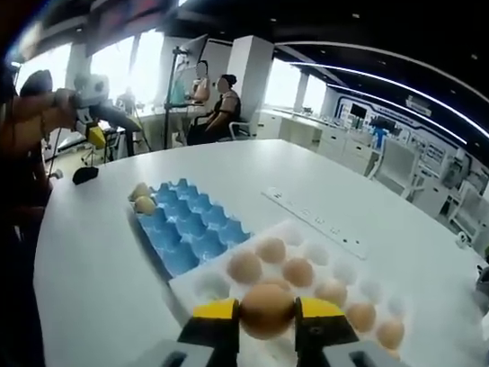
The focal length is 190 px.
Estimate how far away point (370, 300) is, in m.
0.21
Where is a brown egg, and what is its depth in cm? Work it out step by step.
Location: (297, 271)
Edge pixels: (283, 273), (312, 273)
Apparent span = 312 − 283 = 29 px
Physical span ≈ 3.7 cm
Depth = focal length × physical span / apparent span = 190 × 3.7 / 29 = 24.2 cm
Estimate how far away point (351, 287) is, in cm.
22.9
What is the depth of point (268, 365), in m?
0.13
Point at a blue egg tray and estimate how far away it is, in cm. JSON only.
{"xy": [184, 245], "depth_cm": 23.9}
